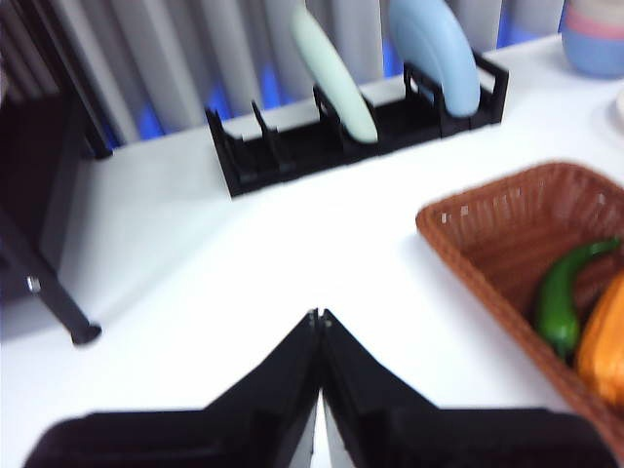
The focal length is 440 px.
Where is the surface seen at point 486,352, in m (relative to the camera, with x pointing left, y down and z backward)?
(-0.143, 0.101, -0.381)

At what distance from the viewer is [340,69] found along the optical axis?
500 mm

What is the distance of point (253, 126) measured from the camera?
0.73 metres

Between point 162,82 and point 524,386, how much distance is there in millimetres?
643

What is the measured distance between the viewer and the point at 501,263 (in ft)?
1.45

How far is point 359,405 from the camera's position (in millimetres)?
79

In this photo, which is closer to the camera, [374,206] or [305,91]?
[374,206]

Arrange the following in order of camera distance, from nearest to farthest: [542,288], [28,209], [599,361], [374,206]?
[599,361] → [542,288] → [28,209] → [374,206]

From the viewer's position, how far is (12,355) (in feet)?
1.43

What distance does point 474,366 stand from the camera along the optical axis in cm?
37.3

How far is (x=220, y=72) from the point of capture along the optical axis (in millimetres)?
732

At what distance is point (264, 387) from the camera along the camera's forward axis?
0.280 feet

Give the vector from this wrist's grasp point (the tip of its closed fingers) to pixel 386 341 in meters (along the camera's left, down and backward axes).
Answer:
(-0.061, 0.070, -0.266)

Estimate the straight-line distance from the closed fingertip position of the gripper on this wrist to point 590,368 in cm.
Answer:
25.9

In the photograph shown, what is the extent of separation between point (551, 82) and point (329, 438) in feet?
2.58

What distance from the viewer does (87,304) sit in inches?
18.67

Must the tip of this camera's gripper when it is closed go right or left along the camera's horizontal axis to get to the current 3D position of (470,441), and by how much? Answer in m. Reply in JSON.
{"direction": "right", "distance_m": 0.018}

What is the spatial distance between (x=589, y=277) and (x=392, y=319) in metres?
0.18

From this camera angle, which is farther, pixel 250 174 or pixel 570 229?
pixel 250 174

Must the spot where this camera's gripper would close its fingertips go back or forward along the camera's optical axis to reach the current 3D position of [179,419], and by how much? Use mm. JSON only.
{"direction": "back", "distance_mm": 77}

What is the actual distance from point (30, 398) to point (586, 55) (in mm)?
854

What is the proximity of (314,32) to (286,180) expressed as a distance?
18.9 cm

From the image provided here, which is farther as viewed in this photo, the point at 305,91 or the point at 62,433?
the point at 305,91

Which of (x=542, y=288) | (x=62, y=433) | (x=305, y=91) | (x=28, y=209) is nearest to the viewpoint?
(x=62, y=433)

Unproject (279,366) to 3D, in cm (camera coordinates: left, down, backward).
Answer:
(0.9, 2.8, -9.4)

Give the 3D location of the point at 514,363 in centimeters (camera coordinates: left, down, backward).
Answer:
(-16.2, 10.7, -37.0)

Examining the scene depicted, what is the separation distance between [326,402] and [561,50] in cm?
92.0
